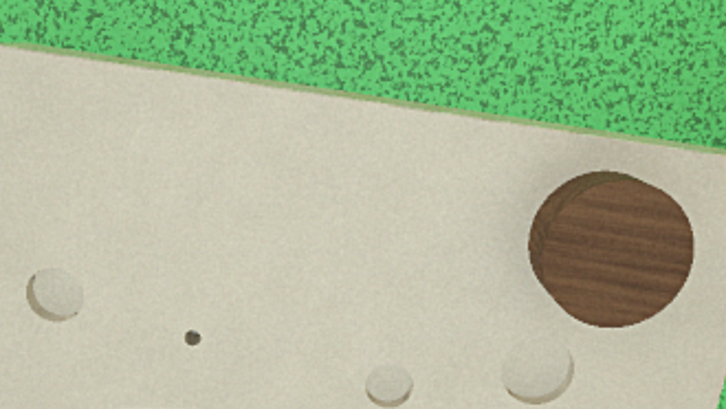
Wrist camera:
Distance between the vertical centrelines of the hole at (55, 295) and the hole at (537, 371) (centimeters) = 12.7
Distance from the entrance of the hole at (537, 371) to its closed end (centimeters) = 0.4
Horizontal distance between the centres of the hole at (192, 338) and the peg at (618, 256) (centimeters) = 10.7
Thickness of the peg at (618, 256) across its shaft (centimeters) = 3.6
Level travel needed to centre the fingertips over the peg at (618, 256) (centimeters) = 5.1
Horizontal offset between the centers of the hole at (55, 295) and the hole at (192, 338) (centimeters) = 3.6
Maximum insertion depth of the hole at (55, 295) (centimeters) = 0.5
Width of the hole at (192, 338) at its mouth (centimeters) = 0.4
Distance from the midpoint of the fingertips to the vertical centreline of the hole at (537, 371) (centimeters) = 4.8
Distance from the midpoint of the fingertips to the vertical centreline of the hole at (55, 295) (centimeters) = 8.8
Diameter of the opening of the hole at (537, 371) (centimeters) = 2.0
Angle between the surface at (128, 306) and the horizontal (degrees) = 0
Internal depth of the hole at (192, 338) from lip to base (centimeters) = 0.8
